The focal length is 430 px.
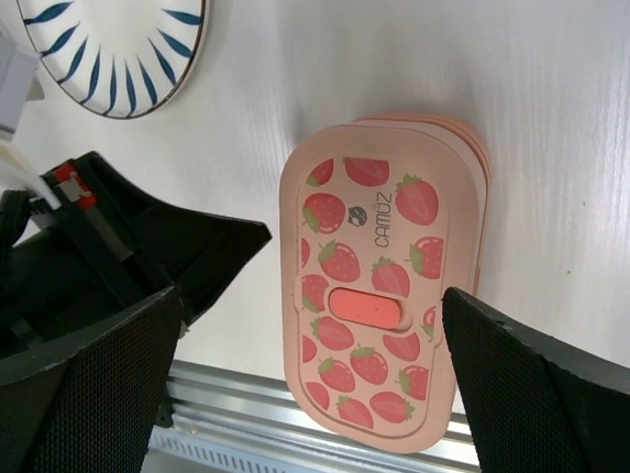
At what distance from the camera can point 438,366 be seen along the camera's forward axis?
0.22 meters

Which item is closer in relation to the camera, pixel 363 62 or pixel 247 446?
pixel 363 62

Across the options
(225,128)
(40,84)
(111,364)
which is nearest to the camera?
(111,364)

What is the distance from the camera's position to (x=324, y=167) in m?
0.21

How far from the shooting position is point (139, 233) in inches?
8.28

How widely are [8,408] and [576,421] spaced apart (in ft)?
0.30

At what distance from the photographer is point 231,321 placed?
41.5cm

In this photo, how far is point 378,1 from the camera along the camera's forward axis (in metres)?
0.27

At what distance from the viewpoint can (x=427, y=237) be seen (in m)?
0.20

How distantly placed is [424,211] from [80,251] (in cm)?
15.5

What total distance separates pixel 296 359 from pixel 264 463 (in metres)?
0.27

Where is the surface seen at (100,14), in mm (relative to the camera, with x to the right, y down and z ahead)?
(-177, -183, 352)

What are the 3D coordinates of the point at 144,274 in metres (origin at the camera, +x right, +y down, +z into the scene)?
(-0.084, 0.019, 0.213)

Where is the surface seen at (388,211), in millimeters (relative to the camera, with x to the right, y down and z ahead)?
(35, -12, 206)

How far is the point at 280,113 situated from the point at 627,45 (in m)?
0.21

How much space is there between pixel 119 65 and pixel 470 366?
365 mm

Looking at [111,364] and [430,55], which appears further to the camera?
[430,55]

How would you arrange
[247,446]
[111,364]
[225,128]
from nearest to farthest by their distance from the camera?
[111,364], [225,128], [247,446]

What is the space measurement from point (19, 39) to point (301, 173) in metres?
0.37

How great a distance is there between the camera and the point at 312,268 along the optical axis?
9.29 inches

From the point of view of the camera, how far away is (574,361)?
0.09 metres

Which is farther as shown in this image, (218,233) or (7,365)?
(218,233)

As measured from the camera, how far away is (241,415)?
1.493 ft
